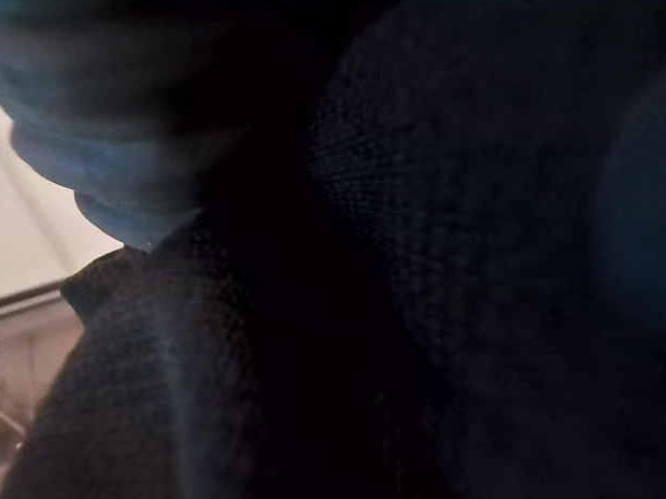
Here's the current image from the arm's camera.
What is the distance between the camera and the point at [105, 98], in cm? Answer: 5.5 cm
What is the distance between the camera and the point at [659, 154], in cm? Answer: 3.5 cm
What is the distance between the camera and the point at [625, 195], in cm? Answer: 3.7 cm
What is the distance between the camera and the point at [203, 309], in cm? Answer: 5.4 cm
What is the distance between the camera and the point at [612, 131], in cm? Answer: 3.8 cm
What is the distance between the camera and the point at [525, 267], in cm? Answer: 4.2 cm
